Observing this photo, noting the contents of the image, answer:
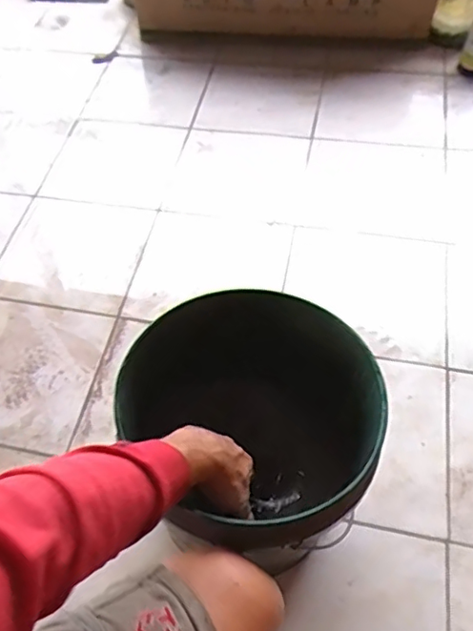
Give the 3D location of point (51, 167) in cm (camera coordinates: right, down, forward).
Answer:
(-46.7, -37.3, 140.7)

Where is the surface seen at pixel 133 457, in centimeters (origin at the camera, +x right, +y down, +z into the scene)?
(-8.7, 12.1, 46.2)

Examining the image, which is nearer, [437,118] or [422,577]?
[422,577]

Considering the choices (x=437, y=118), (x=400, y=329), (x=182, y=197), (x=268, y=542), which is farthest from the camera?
(x=437, y=118)

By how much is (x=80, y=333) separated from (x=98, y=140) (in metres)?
0.664

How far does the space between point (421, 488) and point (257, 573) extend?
45.3 centimetres

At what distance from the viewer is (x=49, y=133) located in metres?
1.423

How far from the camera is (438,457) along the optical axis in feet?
3.038

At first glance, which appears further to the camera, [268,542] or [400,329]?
[400,329]

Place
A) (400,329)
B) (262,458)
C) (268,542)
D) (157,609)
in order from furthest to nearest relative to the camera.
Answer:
1. (400,329)
2. (262,458)
3. (268,542)
4. (157,609)

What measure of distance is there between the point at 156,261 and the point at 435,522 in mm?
705

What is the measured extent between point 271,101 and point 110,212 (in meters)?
0.544

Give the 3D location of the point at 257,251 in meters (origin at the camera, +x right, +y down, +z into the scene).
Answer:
(0.039, -0.132, 1.198)

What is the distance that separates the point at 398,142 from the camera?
4.680ft

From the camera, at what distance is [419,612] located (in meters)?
0.776

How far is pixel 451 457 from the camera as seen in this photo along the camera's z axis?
0.919 metres

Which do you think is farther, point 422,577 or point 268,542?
point 422,577

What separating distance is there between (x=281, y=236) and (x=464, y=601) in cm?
74.0

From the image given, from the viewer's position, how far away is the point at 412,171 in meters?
1.345

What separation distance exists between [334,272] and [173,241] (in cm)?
34.0

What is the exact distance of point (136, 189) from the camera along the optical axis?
1.331m

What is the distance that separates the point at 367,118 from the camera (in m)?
1.475

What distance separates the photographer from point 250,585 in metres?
0.508
